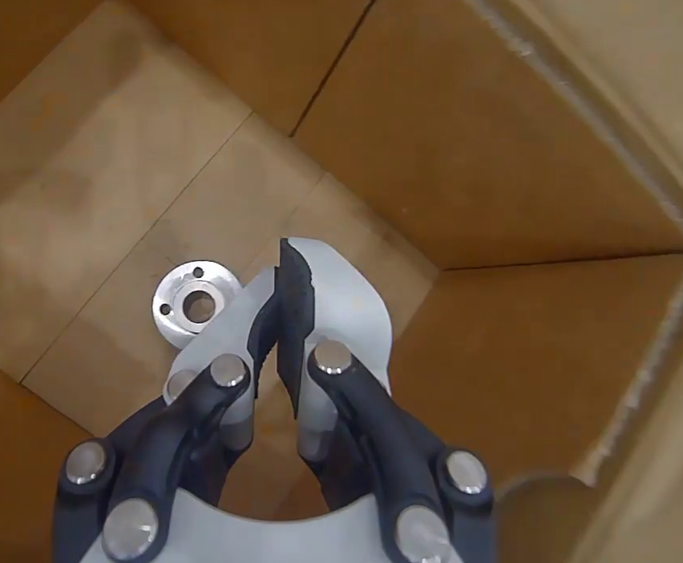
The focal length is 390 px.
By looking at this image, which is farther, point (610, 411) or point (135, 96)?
point (135, 96)

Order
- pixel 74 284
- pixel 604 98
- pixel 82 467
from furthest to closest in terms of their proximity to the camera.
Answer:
1. pixel 74 284
2. pixel 604 98
3. pixel 82 467

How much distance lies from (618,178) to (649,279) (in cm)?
4.4

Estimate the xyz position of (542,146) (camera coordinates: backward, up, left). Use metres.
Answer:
(-0.146, 0.049, -0.072)

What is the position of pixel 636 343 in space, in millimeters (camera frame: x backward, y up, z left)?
(-144, -22, -102)

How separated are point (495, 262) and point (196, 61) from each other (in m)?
0.221

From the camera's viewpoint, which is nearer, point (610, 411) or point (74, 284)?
point (610, 411)

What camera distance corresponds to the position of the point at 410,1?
0.407ft

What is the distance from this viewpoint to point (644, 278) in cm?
15.6

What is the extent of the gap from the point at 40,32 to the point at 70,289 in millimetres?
149

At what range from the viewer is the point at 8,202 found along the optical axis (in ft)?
0.630

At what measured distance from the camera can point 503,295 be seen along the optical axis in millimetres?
216

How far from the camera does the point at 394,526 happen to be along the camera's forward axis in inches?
2.35

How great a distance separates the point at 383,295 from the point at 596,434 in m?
0.150

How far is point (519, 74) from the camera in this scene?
0.126 metres

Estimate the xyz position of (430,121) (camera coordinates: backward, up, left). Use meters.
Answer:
(-0.167, 0.068, -0.037)

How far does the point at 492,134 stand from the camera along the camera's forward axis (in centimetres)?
15.5

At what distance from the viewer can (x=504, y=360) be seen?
0.610ft

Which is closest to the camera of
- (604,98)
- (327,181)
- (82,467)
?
(82,467)

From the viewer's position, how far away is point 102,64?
0.684ft

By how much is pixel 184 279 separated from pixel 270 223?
2.54 inches

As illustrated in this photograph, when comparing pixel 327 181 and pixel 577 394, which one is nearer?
pixel 577 394
